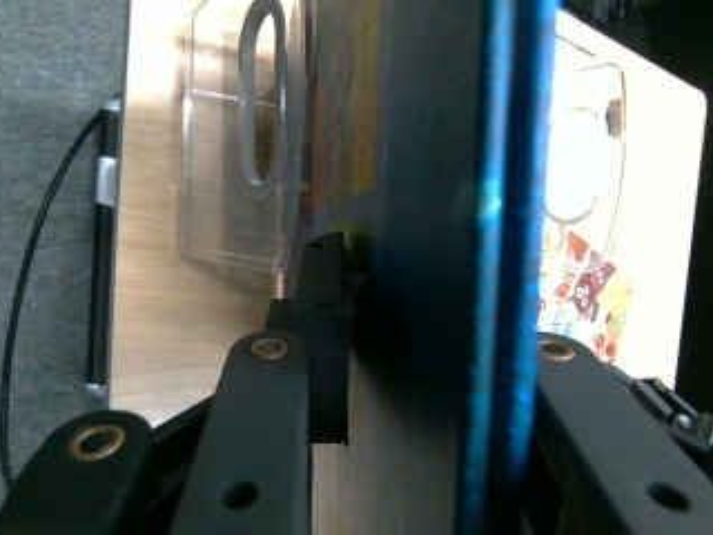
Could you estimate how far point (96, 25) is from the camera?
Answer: 0.802 m
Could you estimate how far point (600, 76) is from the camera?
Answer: 0.324 m
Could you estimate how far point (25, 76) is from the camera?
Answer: 0.746 m
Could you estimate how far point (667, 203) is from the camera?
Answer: 0.696 m
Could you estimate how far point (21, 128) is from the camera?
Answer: 0.749 m
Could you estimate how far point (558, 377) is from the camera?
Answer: 0.070 m
